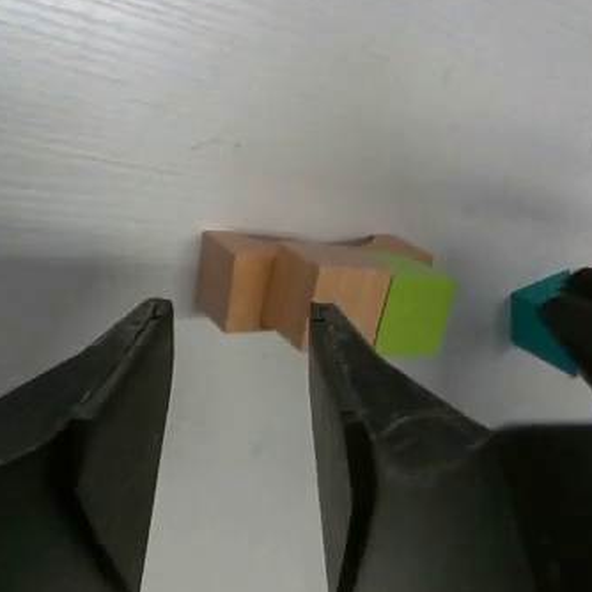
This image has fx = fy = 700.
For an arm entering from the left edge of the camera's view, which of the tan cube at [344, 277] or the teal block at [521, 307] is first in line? the tan cube
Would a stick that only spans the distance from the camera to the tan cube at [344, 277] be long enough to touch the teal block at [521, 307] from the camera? no
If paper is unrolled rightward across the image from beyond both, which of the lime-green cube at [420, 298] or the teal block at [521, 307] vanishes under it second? the teal block
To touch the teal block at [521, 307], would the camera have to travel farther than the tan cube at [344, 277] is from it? yes
